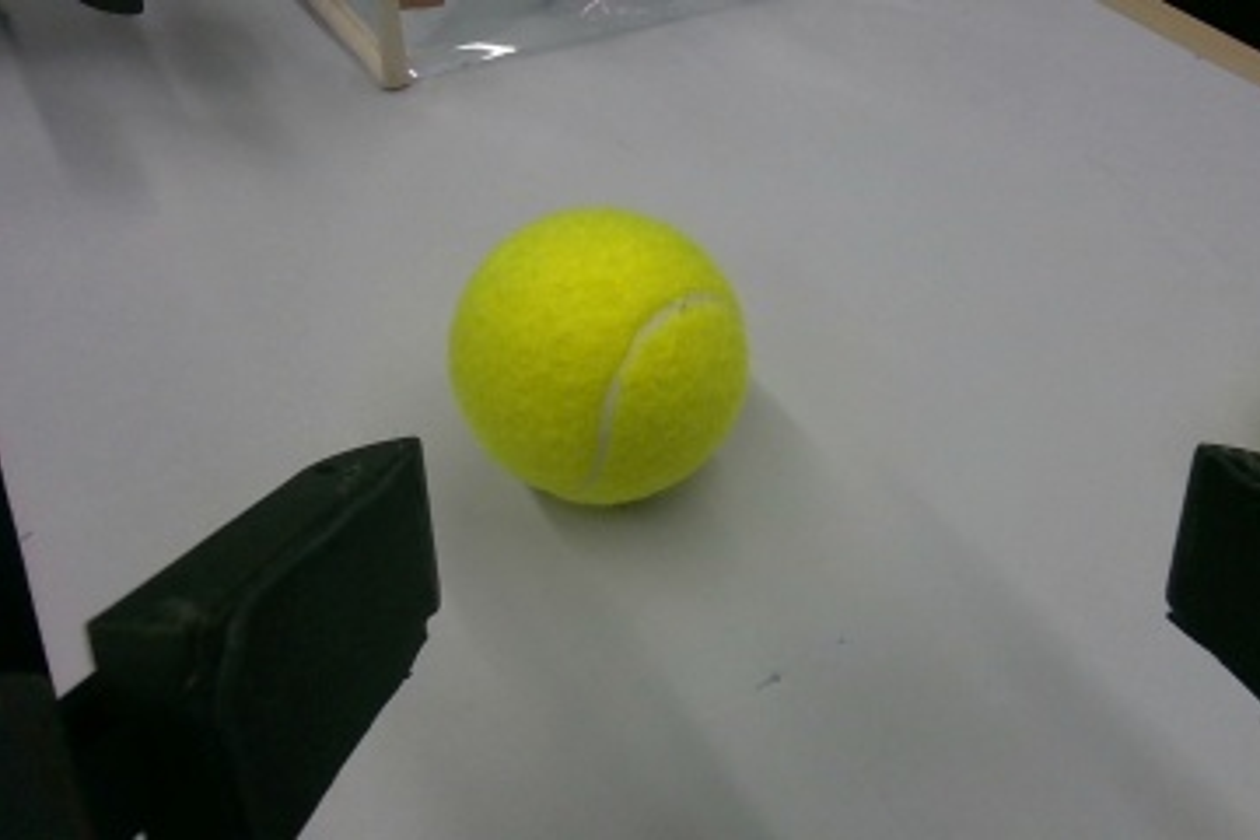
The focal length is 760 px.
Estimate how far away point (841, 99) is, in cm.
31.9
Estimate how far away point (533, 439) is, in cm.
15.0
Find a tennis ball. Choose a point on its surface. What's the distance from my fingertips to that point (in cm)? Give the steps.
Where the fingertips would meet: pixel (796, 477), depth ~ 11.2 cm
Tennis ball: pixel (596, 330), depth ~ 14.4 cm
Forward = object depth - fingertip depth = 14.4 - 11.2 = 3.2 cm
Right of the fingertips ~ -3.5 cm
Down from the fingertips ~ -2.5 cm
Total distance = sqrt(forward**2 + right**2 + down**2) = sqrt(3.2**2 + (-3.5)**2 + (-2.5)**2) = 5.4 cm
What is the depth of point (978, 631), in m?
0.18
